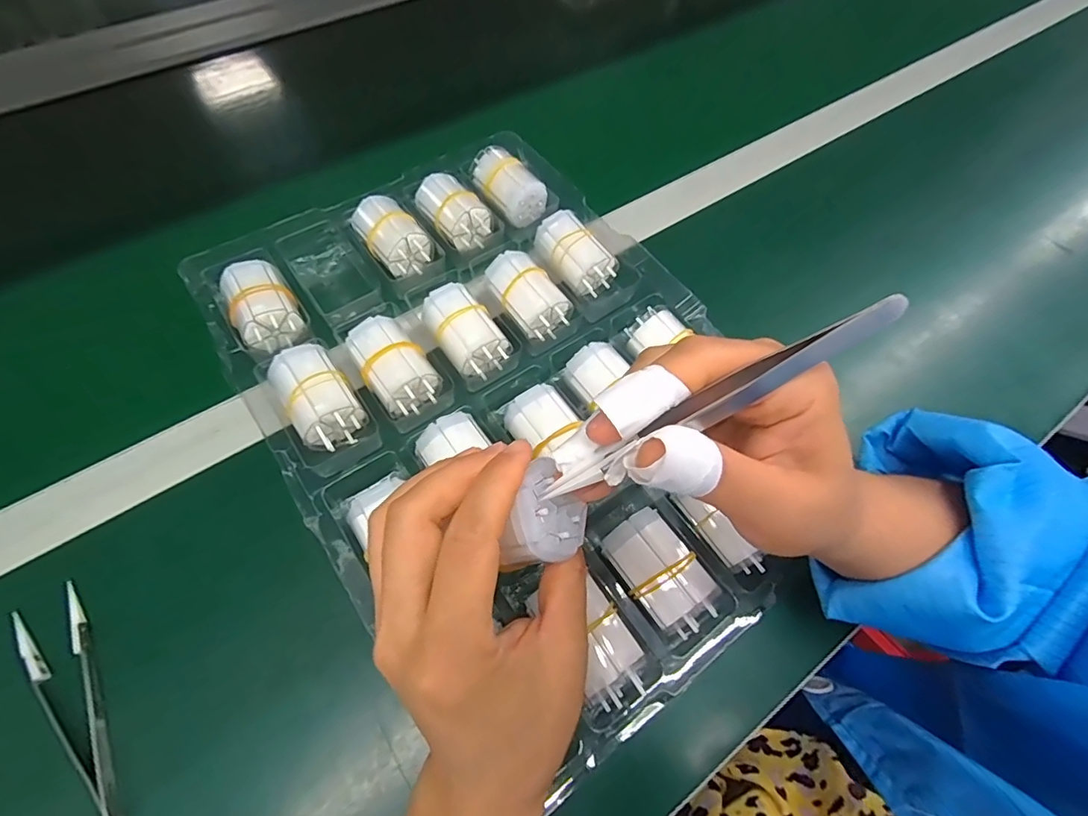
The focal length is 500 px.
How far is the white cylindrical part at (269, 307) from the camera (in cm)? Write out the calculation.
Endpoints: (237, 262), (276, 352)
Actual size ≈ 6.8 cm
Size in the image = sqrt((276 - 237)^2 + (352 - 262)^2) = 98 px
Distance from the camera = focal length * actual size / size in the image = 500 * 6.8 / 98 = 34.7 cm
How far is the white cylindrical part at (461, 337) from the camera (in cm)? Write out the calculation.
Endpoints: (436, 289), (494, 372)
Actual size ≈ 6.9 cm
Size in the image = sqrt((494 - 436)^2 + (372 - 289)^2) = 101 px
Distance from the camera = focal length * actual size / size in the image = 500 * 6.9 / 101 = 34.2 cm
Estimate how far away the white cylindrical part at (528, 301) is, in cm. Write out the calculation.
Endpoints: (492, 260), (555, 337)
Actual size ≈ 7.1 cm
Size in the image = sqrt((555 - 492)^2 + (337 - 260)^2) = 99 px
Distance from the camera = focal length * actual size / size in the image = 500 * 7.1 / 99 = 35.9 cm
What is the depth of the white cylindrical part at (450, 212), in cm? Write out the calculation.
Endpoints: (422, 180), (486, 240)
Actual size ≈ 6.9 cm
Size in the image = sqrt((486 - 422)^2 + (240 - 180)^2) = 88 px
Distance from the camera = focal length * actual size / size in the image = 500 * 6.9 / 88 = 39.2 cm
